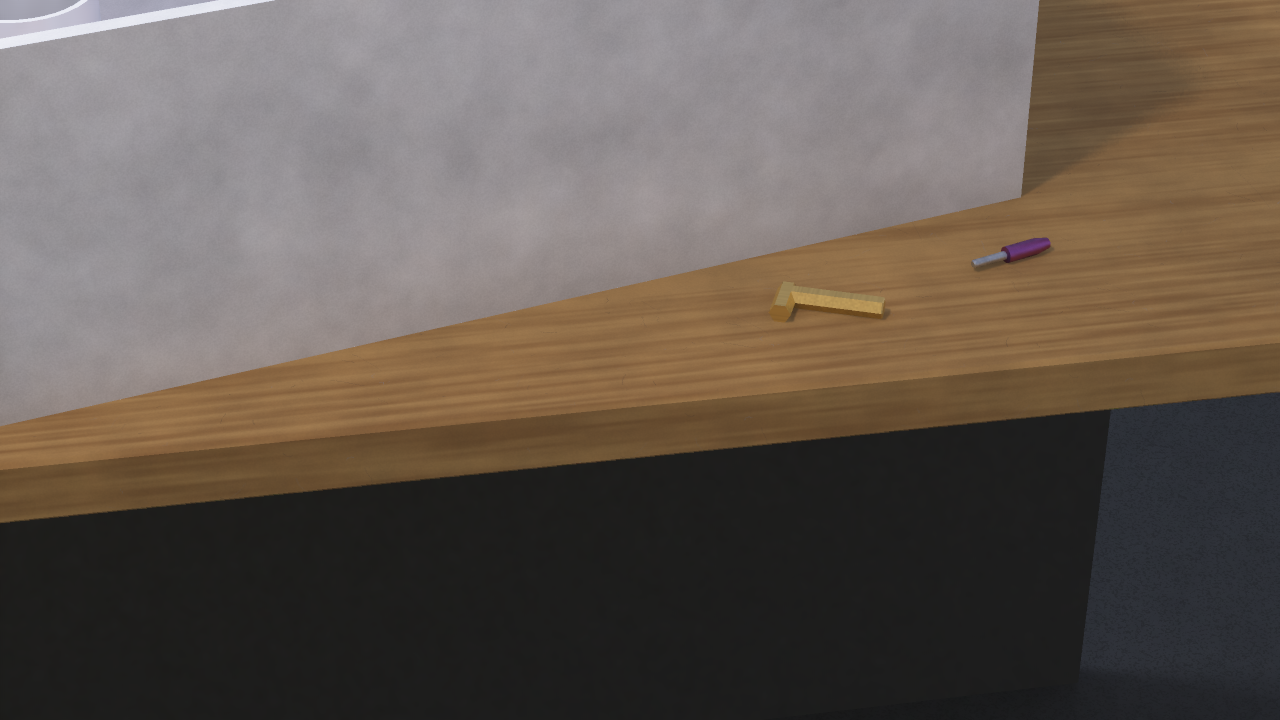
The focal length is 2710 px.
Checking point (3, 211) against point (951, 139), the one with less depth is point (3, 211).
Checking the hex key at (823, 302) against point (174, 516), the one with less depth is the hex key at (823, 302).
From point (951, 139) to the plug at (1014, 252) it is 6.2 centimeters.
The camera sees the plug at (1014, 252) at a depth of 123.3 centimeters.
